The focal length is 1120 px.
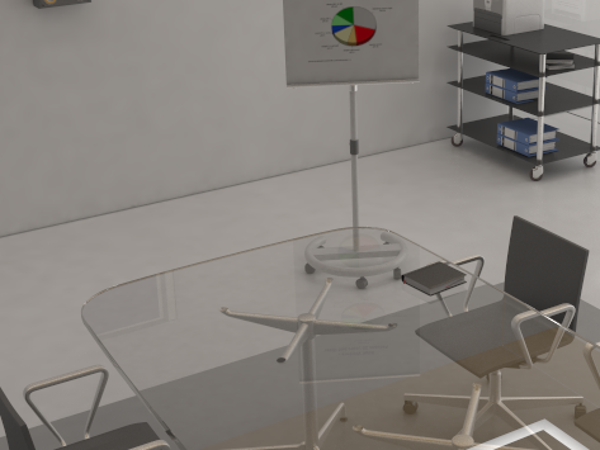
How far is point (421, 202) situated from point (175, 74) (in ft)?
5.53

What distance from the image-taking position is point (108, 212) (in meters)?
6.89

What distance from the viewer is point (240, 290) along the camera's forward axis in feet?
13.6

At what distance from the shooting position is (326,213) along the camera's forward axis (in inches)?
266

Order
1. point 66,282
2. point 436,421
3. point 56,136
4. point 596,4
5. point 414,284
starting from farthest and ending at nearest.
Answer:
point 596,4 > point 56,136 > point 66,282 > point 414,284 > point 436,421

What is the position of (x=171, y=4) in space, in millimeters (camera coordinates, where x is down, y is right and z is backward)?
(-1309, -759, -6646)

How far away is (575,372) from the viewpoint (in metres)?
3.50

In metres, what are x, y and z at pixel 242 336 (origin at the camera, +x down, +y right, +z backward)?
(0.37, -0.19, -3.82)

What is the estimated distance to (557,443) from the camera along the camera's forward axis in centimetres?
316

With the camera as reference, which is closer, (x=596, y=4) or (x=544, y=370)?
(x=544, y=370)

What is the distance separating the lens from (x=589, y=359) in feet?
11.7

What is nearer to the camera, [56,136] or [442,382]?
[442,382]

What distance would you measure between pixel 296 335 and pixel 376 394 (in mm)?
469

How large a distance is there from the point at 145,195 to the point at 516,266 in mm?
3093

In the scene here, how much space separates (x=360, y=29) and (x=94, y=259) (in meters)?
1.99

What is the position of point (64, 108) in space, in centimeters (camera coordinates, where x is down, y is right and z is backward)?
(-68, -136, -654)

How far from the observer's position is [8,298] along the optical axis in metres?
5.85

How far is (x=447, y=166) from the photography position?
7.43 metres

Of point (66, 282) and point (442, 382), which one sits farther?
point (66, 282)

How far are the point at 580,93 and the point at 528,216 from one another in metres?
1.21

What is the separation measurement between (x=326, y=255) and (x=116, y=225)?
8.52 ft

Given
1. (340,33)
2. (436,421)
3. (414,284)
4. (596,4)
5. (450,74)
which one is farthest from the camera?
(450,74)

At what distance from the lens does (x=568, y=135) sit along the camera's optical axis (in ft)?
25.0
